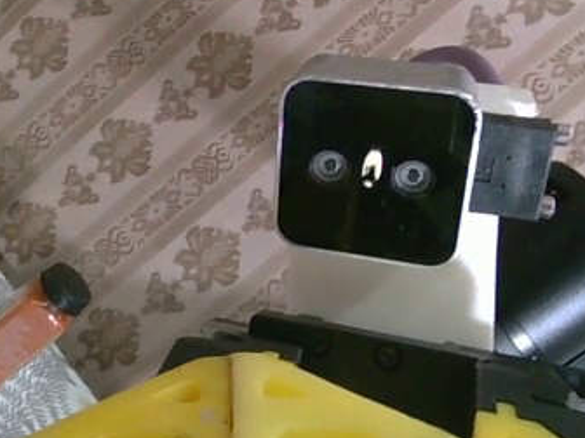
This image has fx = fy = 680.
Which of these is closer to the viewer: point (152, 120) or point (540, 336)?
=> point (540, 336)
Which one's further back, point (366, 252) or point (234, 416)?
=> point (366, 252)
Depth-wise, which is further back, point (364, 39) or point (131, 395)?
=> point (364, 39)
What depth does the camera see point (488, 421) at? Give it in inches. Leave out the unit.
=> 5.5
Quick check: how far is point (540, 336) from point (488, 421)? Give it in inches. Leave out the unit.
=> 3.7
Distance, point (364, 39) to point (131, 395)? Give it in inches. Leave out the unit.
=> 23.8
